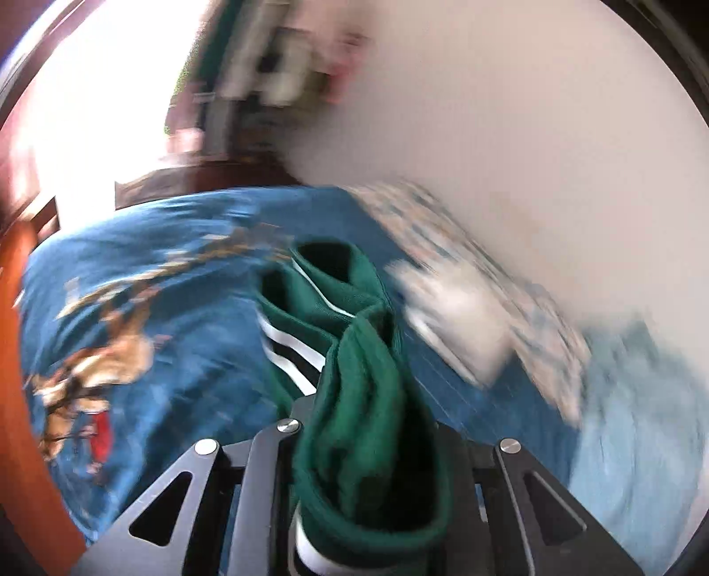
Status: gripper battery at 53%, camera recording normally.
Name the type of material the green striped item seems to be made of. Soft knit or fleece fabric
I want to know how far the blue patterned bedspread near 146,275 is from the camera. Answer in mm. No need to be exact. Just the number. 345
If I'm looking through this camera, how far away is the surface at 315,104 (mm)? No need to be exact. Just the number. 1196
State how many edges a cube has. 12 edges
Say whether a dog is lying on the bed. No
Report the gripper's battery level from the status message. 53%
Tell me the distance from the camera to the surface at 510,209. Answer in mm. No need to be exact. Just the number. 1031
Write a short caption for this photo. A gripper holds a green garment with white stripes above a bed with a blue patterned cover.
